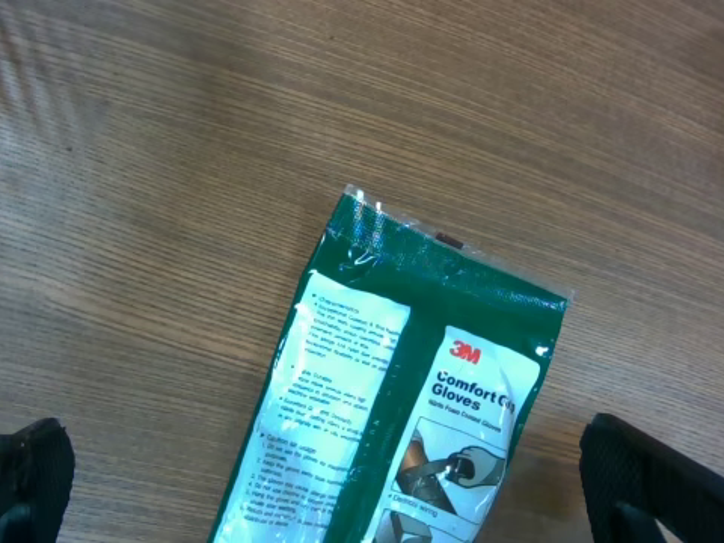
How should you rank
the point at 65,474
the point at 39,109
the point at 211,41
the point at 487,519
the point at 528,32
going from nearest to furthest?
the point at 65,474
the point at 39,109
the point at 211,41
the point at 487,519
the point at 528,32

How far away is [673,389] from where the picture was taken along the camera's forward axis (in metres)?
0.30

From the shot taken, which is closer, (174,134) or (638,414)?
(174,134)

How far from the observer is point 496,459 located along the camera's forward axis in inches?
9.78

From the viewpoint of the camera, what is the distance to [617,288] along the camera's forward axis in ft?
0.95

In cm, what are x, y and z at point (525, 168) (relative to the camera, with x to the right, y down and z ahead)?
(9.1, -5.8, 28.0)

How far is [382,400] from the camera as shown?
0.770ft

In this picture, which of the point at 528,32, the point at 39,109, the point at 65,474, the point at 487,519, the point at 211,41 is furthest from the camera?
the point at 528,32

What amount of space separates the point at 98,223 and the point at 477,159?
196mm

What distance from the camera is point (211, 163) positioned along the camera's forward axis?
0.23 metres

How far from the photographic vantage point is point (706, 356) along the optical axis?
0.30m

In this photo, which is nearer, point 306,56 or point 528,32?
point 306,56

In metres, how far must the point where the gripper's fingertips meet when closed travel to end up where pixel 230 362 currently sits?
0.15

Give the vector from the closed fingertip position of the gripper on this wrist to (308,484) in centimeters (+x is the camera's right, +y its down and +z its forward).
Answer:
(-1.7, 6.4, 12.9)

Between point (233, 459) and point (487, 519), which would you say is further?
point (487, 519)

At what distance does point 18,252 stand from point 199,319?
0.09m

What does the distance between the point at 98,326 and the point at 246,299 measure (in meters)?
0.07

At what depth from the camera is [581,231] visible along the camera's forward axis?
0.942ft

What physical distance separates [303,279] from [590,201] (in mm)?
174

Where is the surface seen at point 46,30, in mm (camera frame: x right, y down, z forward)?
(-147, -112, 216)

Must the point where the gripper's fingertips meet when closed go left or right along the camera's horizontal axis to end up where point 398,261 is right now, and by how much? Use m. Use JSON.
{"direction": "right", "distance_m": 0.026}

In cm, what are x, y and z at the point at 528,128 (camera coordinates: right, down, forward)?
(9.3, -8.0, 28.2)

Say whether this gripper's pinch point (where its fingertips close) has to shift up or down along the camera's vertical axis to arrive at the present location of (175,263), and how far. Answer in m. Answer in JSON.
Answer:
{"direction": "up", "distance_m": 0.038}

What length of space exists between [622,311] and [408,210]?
0.461 feet

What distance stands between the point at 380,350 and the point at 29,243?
0.17 meters

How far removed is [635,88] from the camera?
0.30 m

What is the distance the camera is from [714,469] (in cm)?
30.1
